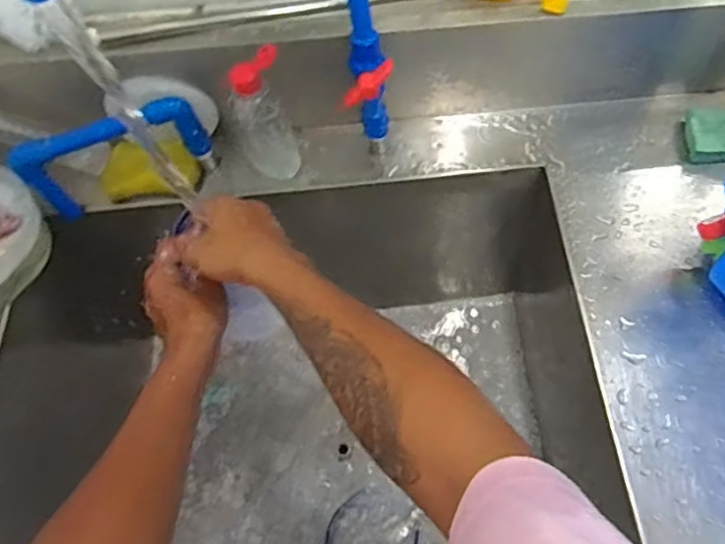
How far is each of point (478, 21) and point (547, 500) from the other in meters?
0.53

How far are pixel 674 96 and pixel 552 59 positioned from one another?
19.3 centimetres

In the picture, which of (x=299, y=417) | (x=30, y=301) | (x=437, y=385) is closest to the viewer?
(x=437, y=385)

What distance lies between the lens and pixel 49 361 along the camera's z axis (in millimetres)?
856

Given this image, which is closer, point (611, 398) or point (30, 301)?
point (611, 398)

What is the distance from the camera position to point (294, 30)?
2.182 ft

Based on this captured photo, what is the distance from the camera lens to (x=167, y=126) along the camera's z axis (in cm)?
70.9

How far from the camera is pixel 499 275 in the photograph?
1.00m

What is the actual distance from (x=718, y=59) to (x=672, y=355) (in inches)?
15.31

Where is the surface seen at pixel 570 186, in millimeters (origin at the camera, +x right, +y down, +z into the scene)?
(251, -103, 716)

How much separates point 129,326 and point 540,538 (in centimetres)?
69.0

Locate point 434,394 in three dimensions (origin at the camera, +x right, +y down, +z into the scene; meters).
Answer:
(0.044, 0.072, 0.372)

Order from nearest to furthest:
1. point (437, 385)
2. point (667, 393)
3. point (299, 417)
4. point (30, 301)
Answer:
1. point (437, 385)
2. point (667, 393)
3. point (30, 301)
4. point (299, 417)

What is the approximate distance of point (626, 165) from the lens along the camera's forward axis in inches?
28.65

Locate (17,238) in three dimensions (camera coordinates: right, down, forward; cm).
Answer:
(-34.7, -3.7, 70.5)

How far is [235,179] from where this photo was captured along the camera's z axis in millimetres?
800

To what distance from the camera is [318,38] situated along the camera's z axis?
25.94 inches

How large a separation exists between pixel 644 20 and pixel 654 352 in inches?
15.10

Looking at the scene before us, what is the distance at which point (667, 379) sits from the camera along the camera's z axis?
60.5 centimetres

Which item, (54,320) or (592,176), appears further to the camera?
(54,320)

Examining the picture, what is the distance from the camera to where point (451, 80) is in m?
0.72

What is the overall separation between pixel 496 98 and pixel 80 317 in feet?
1.97

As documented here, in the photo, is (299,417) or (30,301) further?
(299,417)
